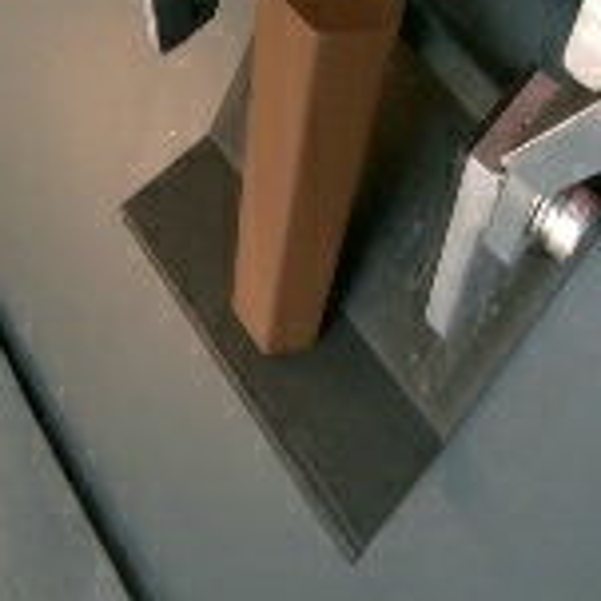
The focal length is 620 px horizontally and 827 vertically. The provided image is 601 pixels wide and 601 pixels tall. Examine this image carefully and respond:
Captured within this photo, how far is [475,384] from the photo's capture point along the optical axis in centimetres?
19.1

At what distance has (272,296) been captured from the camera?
0.178m

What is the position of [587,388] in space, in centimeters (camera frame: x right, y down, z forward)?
(8.2, 1.9, 18.1)

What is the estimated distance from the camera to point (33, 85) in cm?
29.3

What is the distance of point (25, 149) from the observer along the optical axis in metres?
0.301

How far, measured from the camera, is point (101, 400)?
0.952 ft

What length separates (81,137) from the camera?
279 millimetres

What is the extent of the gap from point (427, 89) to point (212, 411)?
5.12 inches

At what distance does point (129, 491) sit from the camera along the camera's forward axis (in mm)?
287

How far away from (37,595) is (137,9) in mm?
199

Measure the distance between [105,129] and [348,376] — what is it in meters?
0.144

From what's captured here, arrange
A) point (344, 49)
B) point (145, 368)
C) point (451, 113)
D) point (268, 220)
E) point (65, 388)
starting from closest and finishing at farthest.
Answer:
point (344, 49) < point (268, 220) < point (451, 113) < point (145, 368) < point (65, 388)

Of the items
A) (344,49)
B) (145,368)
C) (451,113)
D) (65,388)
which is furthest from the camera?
(65,388)

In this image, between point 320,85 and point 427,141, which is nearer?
point 320,85

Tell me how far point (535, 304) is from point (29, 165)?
0.241m

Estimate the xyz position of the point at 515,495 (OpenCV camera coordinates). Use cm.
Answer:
(6.6, 4.5, 19.5)

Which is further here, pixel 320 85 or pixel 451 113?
pixel 451 113

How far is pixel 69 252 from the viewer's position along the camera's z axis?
291 millimetres

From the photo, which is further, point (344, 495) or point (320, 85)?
point (344, 495)

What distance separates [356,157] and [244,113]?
0.295ft

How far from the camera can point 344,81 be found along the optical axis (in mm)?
126

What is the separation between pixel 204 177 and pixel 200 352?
5.8cm

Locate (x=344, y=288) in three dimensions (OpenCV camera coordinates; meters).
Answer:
(0.015, -0.003, 0.211)
